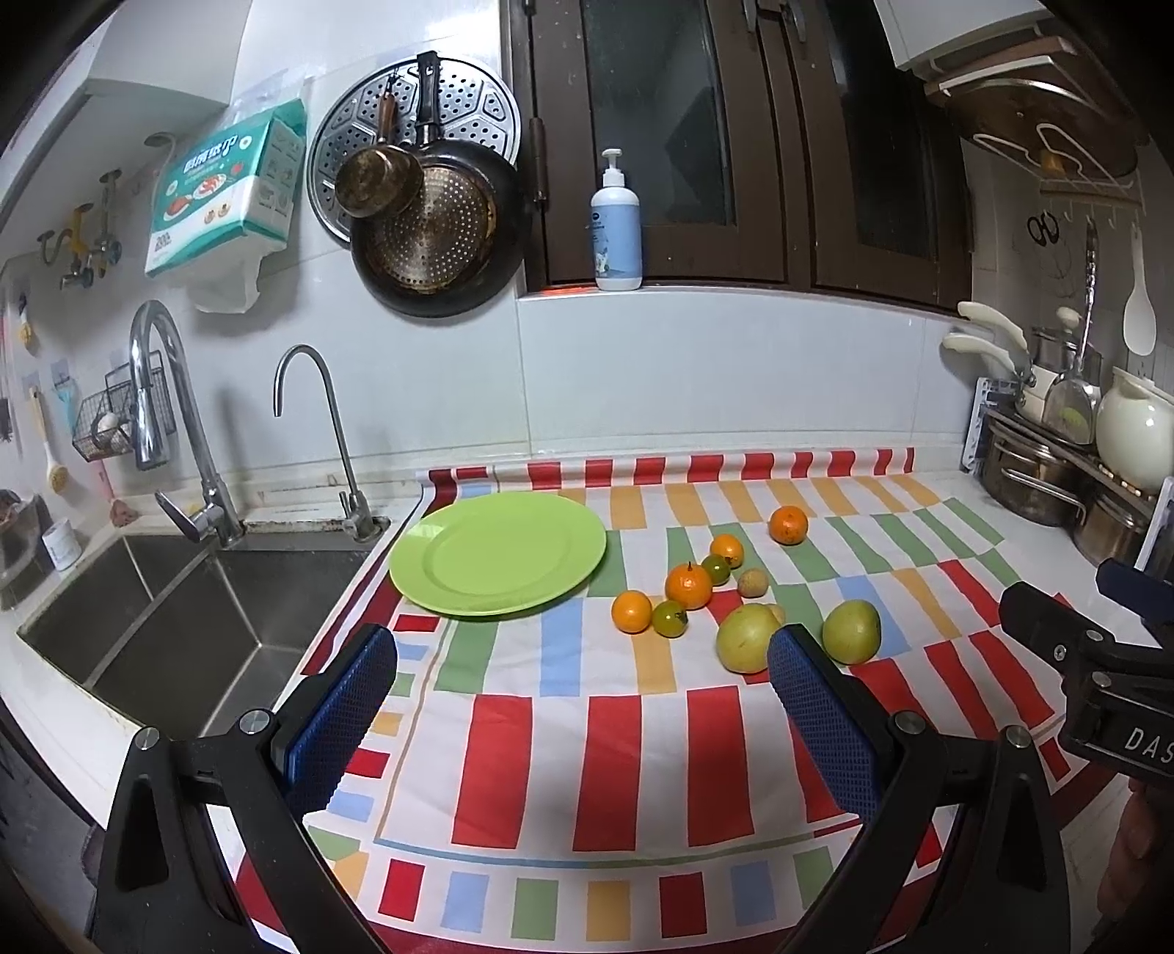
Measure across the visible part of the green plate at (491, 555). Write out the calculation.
Actual span ≈ 21.8 cm
Opposite edges: (391, 579), (603, 529)
Span in pixels = √((603 − 391)² + (579 − 529)²) = 218 px
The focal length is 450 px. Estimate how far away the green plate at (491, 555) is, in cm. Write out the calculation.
Depth = focal length × actual span / span in pixels = 450 × 21.8 / 218 = 45.0 cm
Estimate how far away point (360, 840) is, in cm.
18.5
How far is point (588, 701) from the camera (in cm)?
28.9
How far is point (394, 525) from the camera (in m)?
0.535
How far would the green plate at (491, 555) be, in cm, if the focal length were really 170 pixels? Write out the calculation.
Depth = focal length × actual span / span in pixels = 170 × 21.8 / 218 = 17.0 cm
